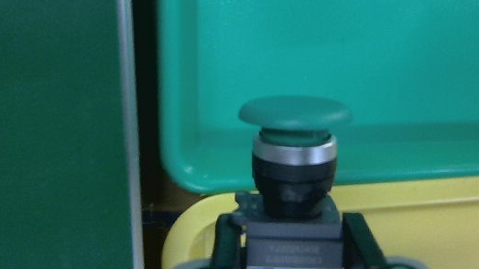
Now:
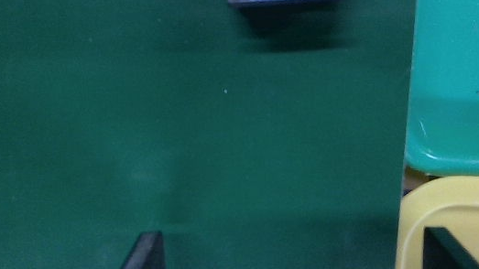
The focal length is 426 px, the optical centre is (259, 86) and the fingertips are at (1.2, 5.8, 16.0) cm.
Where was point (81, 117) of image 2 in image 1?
out of view
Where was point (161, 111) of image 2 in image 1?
out of view
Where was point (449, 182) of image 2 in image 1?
[216, 199]
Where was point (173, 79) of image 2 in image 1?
out of view
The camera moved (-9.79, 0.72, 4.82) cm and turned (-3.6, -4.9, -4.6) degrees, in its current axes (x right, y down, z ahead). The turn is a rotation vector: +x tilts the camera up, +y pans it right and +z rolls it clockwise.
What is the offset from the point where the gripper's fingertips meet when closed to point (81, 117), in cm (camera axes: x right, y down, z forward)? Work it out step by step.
In image 1: out of view, so can't triangulate
Depth ≈ 14.1 cm
Right of the camera = (x - centre x) × depth / focal length = (81 - 259) × 14.1 / 426 = -5.9 cm
Down from the camera = (y - centre y) × depth / focal length = (117 - 86) × 14.1 / 426 = 1.0 cm
From the fingertips = (right, down, depth) - fingertips = (-5.9, 1.0, 14.1) - (1.2, 5.8, 16.0) = (-7.1, -4.8, -1.9) cm
Is that point where the fingertips would close? no
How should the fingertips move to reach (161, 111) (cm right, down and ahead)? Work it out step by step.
In image 1: out of view, so can't triangulate
Depth ≈ 14.2 cm
Right of the camera = (x - centre x) × depth / focal length = (161 - 259) × 14.2 / 426 = -3.3 cm
Down from the camera = (y - centre y) × depth / focal length = (111 - 86) × 14.2 / 426 = 0.8 cm
From the fingertips = (right, down, depth) - fingertips = (-3.3, 0.8, 14.2) - (1.2, 5.8, 16.0) = (-4.5, -5.0, -1.8) cm
Is that point where the fingertips would close? no
